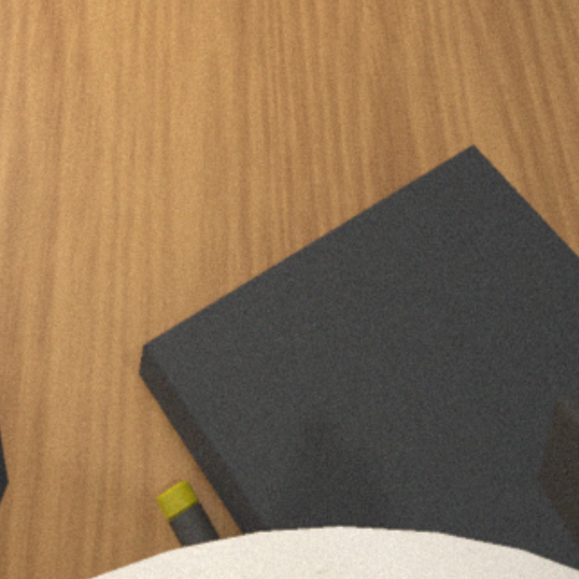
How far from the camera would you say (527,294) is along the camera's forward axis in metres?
0.269

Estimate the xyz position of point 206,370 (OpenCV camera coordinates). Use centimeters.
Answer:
(-2.8, 2.7, 22.7)

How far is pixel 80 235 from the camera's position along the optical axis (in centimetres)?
27.4

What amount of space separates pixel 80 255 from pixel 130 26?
0.413ft

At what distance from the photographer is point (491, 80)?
0.361m

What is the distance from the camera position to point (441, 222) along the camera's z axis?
0.272 m

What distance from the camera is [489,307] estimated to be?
10.34 inches

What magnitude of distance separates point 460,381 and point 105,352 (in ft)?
0.425

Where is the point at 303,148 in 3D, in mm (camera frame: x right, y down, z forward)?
(6, -65, 317)

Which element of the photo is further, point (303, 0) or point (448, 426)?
point (303, 0)

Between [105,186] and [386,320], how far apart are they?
0.130 meters

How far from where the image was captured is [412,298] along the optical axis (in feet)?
0.841

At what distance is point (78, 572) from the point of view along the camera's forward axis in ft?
0.751

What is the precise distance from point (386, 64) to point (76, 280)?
0.632ft

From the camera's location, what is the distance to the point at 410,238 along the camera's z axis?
266 mm

